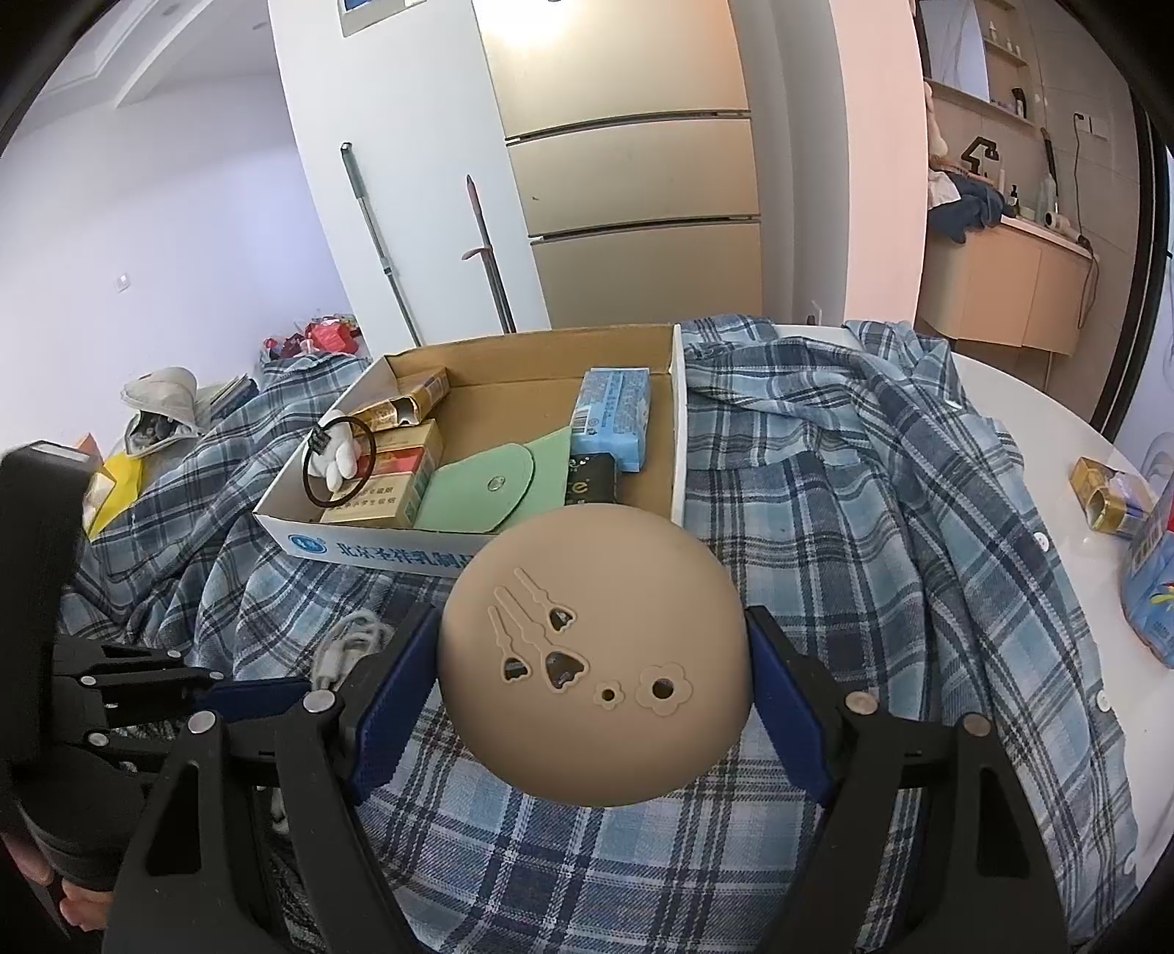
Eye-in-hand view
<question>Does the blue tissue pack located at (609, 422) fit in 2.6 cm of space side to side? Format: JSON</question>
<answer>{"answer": false}</answer>
